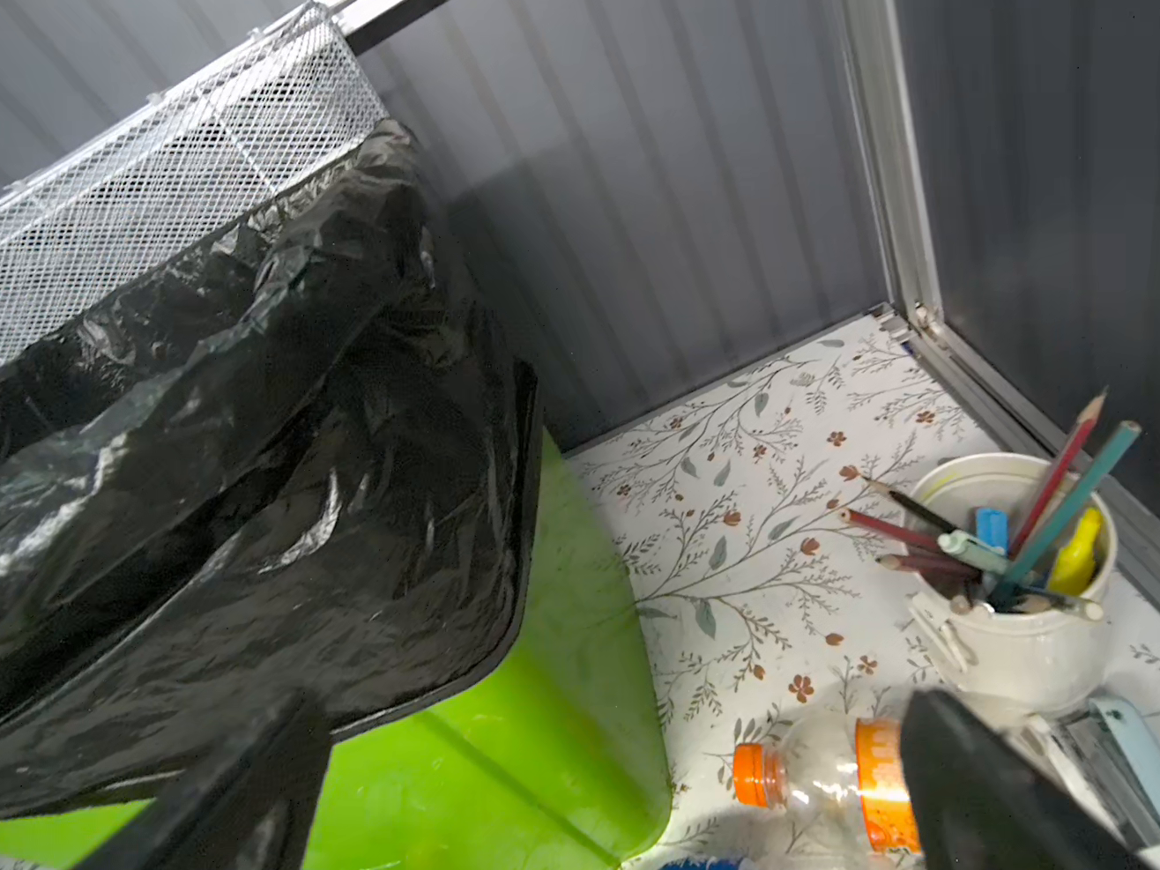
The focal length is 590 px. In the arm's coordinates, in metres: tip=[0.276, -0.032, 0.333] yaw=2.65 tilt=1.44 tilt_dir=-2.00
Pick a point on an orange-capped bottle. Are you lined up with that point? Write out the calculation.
Orange-capped bottle: at (816, 773)
Going straight down, the gripper lands: below the image
Gap right in the image ≈ -0.001 m
Gap up in the image ≈ 0.097 m
Image right, in the arm's axes = (cos(yaw), sin(yaw)) = (cos(2.65), sin(2.65)) = (-0.882, 0.472)
Image up, in the arm's axes = (-sin(yaw), cos(yaw)) = (-0.472, -0.882)
Move = gap right · image right + gap up · image up = -0.001 · (-0.882, 0.472) + 0.097 · (-0.472, -0.882) = (-0.045, -0.086) m
Target = tip + move = (0.276, -0.032) + (-0.045, -0.086) = (0.231, -0.118) m
Distance to move = √((-0.045)² + (-0.086)²) = 0.097 m
Lined up (within 0.02 m)? 0.097 ≥ 0.02, so no
